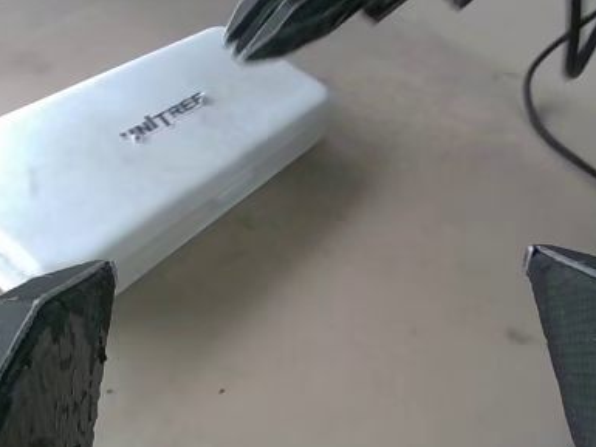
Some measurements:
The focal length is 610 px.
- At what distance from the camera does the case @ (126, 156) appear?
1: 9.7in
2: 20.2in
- 1: 9.7in
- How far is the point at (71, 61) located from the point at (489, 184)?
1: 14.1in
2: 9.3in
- 2: 9.3in
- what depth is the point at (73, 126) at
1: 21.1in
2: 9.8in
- 2: 9.8in
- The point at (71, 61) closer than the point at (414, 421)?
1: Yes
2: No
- 2: No
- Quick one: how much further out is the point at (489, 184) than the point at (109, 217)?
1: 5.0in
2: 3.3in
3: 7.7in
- 1: 5.0in
